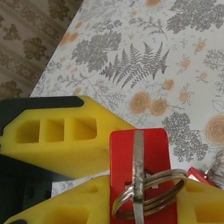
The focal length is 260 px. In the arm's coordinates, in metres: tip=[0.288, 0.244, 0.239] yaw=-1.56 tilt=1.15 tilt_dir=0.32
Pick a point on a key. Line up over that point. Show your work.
Key: at (138, 164)
Spot straight below the gripper: (142, 189)
Error right in the image ~ 0.014 m
Error up in the image ~ 0.000 m
Image right, in the arm's axes = (cos(yaw), sin(yaw)) = (cos(-1.56), sin(-1.56)) = (0.011, -1.000)
Image up, in the arm's axes = (-sin(yaw), cos(yaw)) = (1.000, 0.011)
Move = error right * image right + error up * image up = 0.014 * (0.011, -1.000) + 0.000 * (1.000, 0.011) = (0.000, -0.014) m
New position = tip + move = (0.288, 0.244) + (0.000, -0.014) = (0.288, 0.230) m
Distance to move = sqrt(0.000**2 + (-0.014)**2) = 0.014 m
Lined up already (within 0.02 m)? 0.014 < 0.02, so yes
